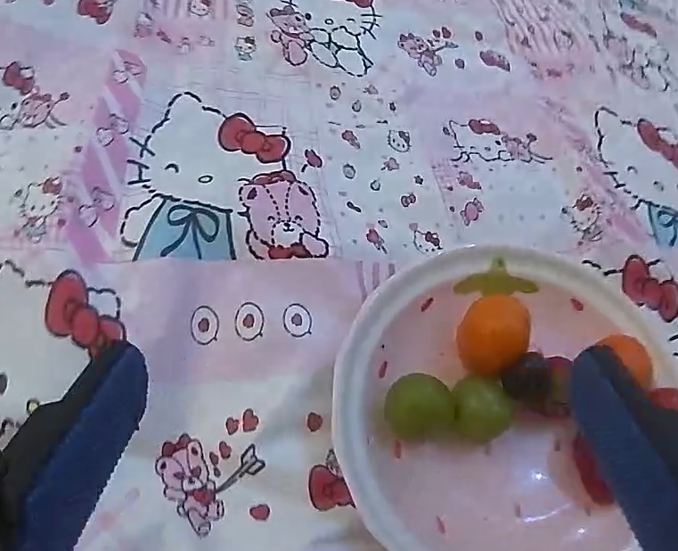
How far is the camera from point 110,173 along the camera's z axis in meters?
0.28

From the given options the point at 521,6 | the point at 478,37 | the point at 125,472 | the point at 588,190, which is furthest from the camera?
the point at 521,6

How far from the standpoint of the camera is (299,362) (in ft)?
0.84

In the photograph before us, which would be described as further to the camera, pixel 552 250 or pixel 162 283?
pixel 552 250

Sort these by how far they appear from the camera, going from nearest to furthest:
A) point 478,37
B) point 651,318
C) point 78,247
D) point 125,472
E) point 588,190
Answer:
point 125,472 < point 78,247 < point 651,318 < point 588,190 < point 478,37

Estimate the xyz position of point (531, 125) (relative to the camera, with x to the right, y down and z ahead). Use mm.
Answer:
(145, -110, 383)

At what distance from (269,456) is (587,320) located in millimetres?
193

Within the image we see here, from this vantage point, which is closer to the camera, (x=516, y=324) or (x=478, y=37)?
(x=516, y=324)

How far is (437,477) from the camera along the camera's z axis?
0.816 feet

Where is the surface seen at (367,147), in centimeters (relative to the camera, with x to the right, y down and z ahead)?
(1.8, -8.1, 34.3)

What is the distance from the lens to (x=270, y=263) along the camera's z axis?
276mm

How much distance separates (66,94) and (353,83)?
200 millimetres

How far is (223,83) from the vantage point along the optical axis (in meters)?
0.35

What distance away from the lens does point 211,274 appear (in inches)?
10.59

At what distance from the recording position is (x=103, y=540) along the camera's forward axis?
0.627 feet

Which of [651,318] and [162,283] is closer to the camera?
[162,283]

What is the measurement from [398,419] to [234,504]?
0.08m

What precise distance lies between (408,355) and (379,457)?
0.188 ft

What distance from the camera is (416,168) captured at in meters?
0.34

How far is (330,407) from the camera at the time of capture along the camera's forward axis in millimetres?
251

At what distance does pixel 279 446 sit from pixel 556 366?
5.49 inches

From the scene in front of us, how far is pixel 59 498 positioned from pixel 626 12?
0.66 m

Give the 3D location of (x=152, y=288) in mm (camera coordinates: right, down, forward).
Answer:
(-89, 8, 255)
